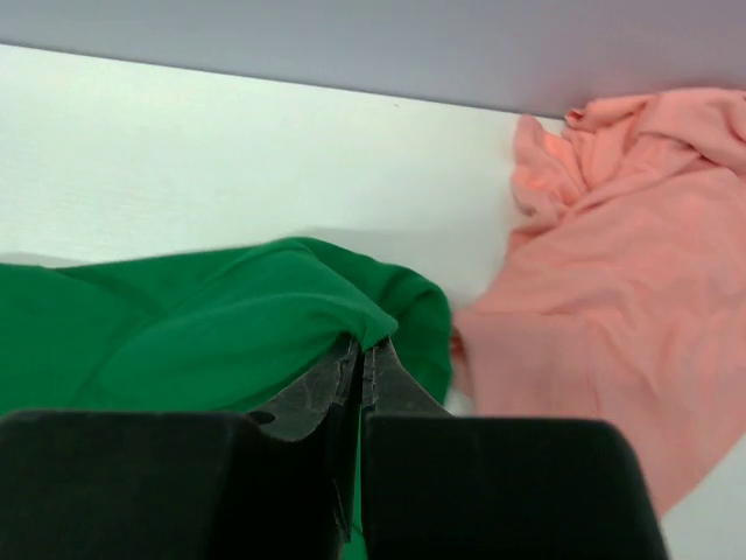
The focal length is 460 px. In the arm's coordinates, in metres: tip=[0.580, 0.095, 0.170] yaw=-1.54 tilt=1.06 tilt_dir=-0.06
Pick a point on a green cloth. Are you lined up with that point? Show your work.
Green cloth: pixel (203, 331)
Going straight down, the gripper lands at: (337, 346)
Gap right in the image ≈ -0.066 m
Gap up in the image ≈ 0.004 m
Image right, in the arm's axes = (cos(yaw), sin(yaw)) = (cos(-1.54), sin(-1.54)) = (0.031, -1.000)
Image up, in the arm's axes = (-sin(yaw), cos(yaw)) = (1.000, 0.031)
Move = gap right × image right + gap up × image up = -0.066 × (0.031, -1.000) + 0.004 × (1.000, 0.031) = (0.002, 0.066) m
Target = tip + move = (0.580, 0.095) + (0.002, 0.066) = (0.582, 0.161) m
Distance to move = √(0.002² + 0.066²) = 0.066 m
Lined up (within 0.02 m)? 0.066 ≥ 0.02, so no
